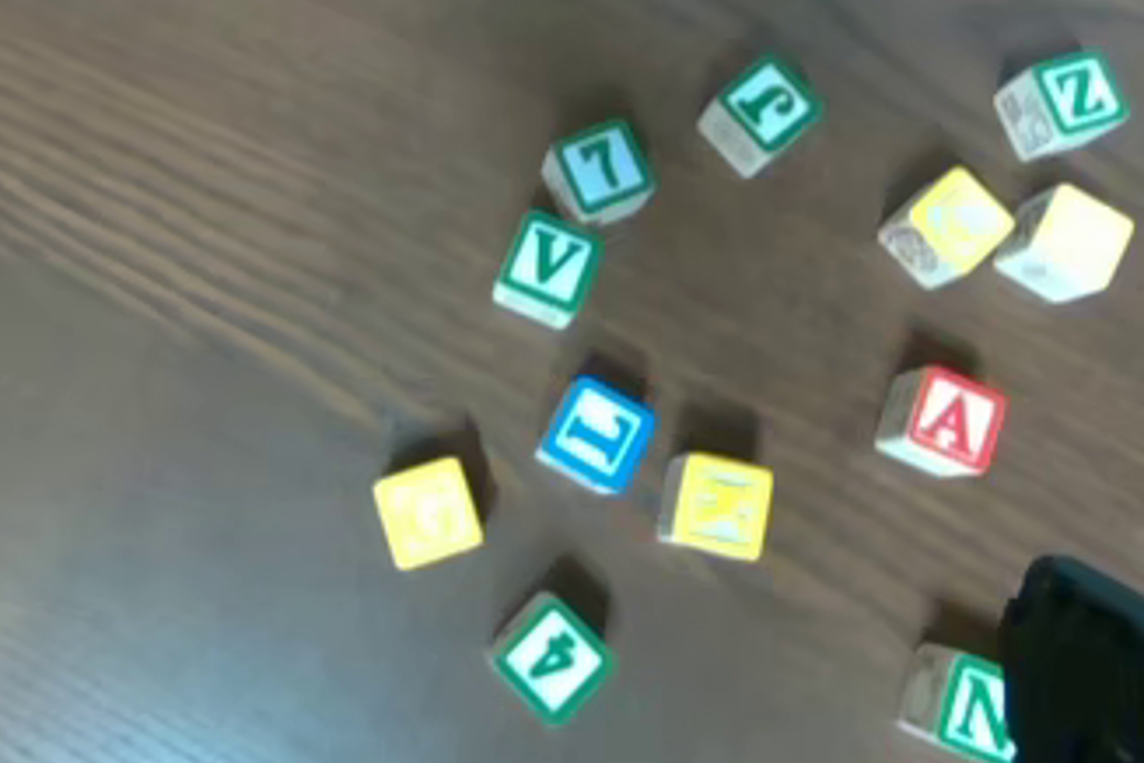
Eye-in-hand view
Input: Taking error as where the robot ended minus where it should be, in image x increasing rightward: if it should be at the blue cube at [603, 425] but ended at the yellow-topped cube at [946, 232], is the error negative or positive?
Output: Positive
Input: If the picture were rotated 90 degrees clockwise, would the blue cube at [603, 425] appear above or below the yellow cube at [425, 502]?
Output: Below
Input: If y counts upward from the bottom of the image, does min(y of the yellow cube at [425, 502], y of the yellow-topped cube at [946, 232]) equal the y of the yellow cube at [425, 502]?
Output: Yes
